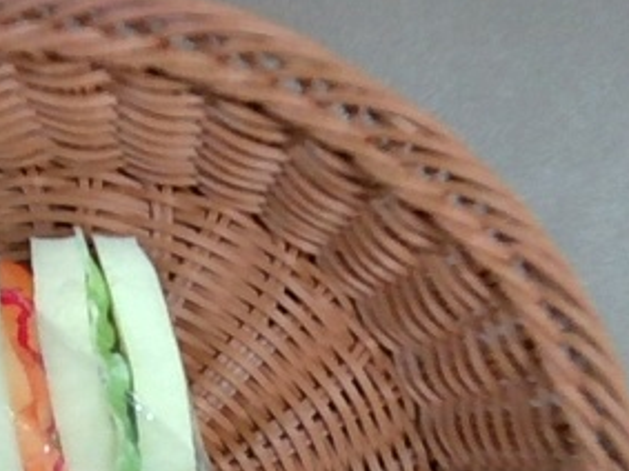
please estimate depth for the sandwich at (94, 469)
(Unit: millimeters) 161 millimeters
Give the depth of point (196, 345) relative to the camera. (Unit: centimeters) 22.3 centimeters
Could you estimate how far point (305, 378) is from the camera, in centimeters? 23.1 centimeters
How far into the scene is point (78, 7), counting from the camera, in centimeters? 17.5 centimeters
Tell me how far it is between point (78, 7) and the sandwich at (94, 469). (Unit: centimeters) 9.3 centimeters
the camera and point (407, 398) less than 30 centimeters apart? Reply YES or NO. YES
